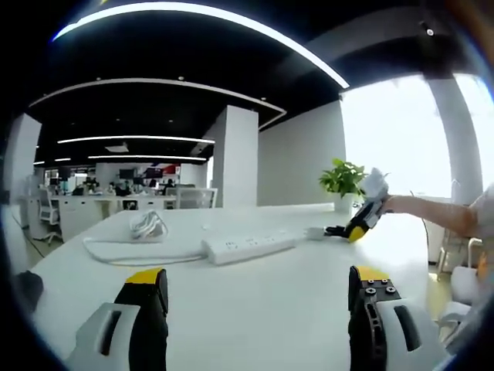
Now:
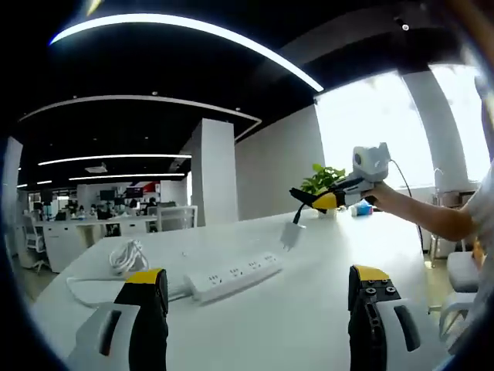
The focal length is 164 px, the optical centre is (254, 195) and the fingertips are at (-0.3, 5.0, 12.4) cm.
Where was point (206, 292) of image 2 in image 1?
[221, 255]
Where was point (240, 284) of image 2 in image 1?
[254, 252]
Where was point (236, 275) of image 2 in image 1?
[251, 244]
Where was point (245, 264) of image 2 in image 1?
[261, 236]
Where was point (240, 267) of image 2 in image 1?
[255, 237]
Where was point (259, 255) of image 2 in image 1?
[274, 230]
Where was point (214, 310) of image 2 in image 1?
[227, 272]
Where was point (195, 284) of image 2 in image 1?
[212, 247]
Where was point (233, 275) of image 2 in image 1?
[248, 244]
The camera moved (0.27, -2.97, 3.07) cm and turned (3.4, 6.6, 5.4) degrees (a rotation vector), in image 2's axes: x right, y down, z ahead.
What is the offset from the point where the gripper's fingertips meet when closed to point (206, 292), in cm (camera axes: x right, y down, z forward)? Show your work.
Match in image 1: (221, 255)
Lens distortion: too large to triangulate
Depth by eye ≈ 21.8 cm
Right of the camera ≈ -7.5 cm
Down from the camera ≈ 15.4 cm
Offset = (right, down, depth) - fingertips = (-7.5, 15.4, 21.8) - (-0.3, 5.0, 12.4) = (-7.2, 10.4, 9.4) cm
If I closed now, would that point be between the fingertips? no
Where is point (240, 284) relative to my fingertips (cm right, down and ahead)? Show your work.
Match in image 1: (254, 252)
Lens distortion: too large to triangulate
Depth by eye ≈ 25.9 cm
Right of the camera ≈ -2.4 cm
Down from the camera ≈ 15.7 cm
Offset = (right, down, depth) - fingertips = (-2.4, 15.7, 25.9) - (-0.3, 5.0, 12.4) = (-2.1, 10.7, 13.5) cm
If I closed now, would that point be between the fingertips? no
